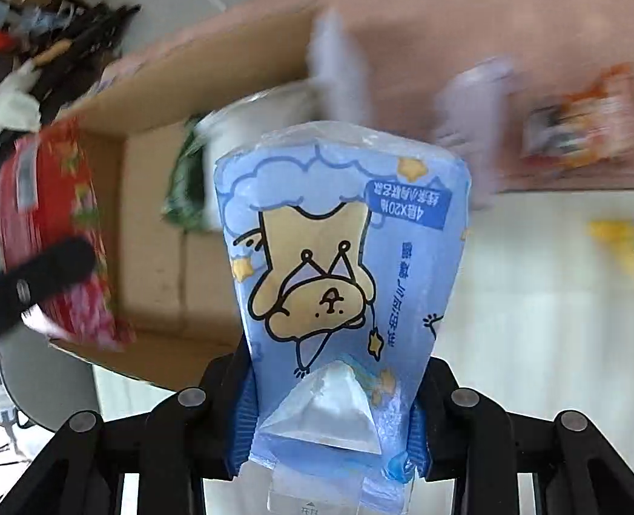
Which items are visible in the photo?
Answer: A packet with a cartoon animal, a cardboard box, several other packages and a pair of gripper jaws are visible.
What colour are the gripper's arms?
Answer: The gripper's arms are black.
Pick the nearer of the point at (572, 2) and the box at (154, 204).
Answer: point at (572, 2)
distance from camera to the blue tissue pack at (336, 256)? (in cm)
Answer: 8.0
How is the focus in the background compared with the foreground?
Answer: The background is noticeably blurrier.
